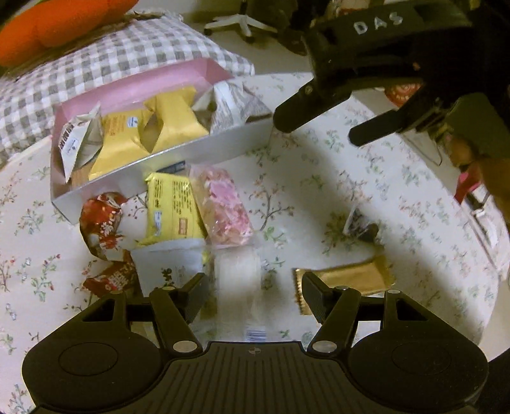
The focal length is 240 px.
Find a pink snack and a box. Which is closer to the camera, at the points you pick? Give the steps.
Pink snack: pixel (225, 219), depth ≈ 18.3 cm
Box: pixel (124, 94), depth ≈ 28.3 cm
Compare the depths: 18.3 < 28.3
Closer: pink snack
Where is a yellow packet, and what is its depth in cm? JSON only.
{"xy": [172, 213], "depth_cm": 18.9}
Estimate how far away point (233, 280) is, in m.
0.184
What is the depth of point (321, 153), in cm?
29.7
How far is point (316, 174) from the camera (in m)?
0.274
